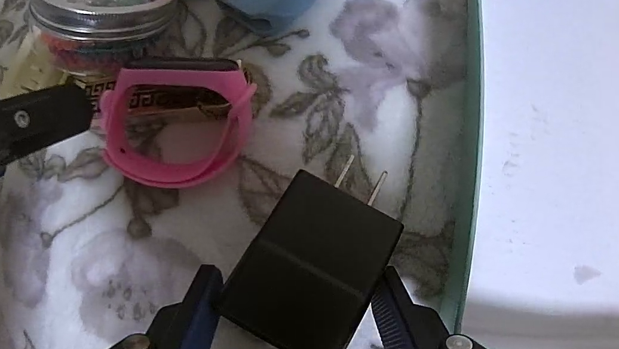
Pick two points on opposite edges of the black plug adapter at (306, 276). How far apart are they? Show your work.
Real size ~ 5.0 cm
Endpoints: (270, 344), (350, 195)
Size in pixels = sqrt((350 - 270)**2 + (344 - 195)**2) = 169 px
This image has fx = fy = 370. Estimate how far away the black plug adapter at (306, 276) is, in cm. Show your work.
Distance from the camera = focal length * real size / size in pixels = 370 * 5.0 / 169 = 10.9 cm
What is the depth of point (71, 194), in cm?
15.7
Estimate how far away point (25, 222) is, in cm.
16.0
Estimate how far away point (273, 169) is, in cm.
14.2
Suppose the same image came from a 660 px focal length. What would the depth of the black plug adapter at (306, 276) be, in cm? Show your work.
Distance from the camera = focal length * real size / size in pixels = 660 * 5.0 / 169 = 19.5 cm
